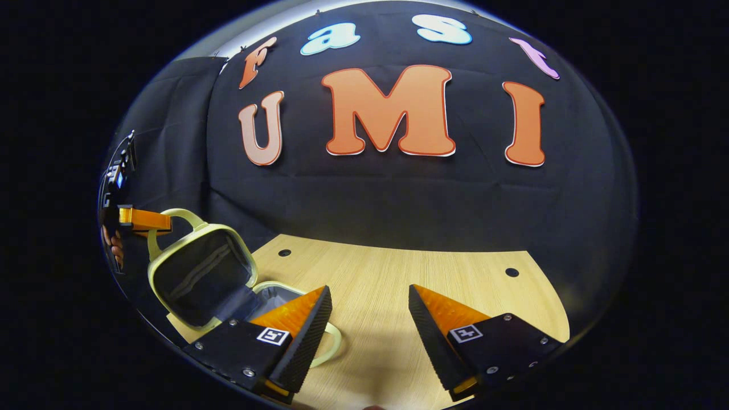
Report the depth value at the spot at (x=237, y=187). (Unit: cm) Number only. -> 68.4
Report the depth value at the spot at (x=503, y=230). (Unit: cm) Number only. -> 48.9
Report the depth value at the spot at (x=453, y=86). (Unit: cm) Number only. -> 34.2
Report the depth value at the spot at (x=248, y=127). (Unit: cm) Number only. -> 55.1
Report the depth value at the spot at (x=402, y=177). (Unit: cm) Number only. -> 50.0
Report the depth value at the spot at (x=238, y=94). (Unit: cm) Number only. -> 50.3
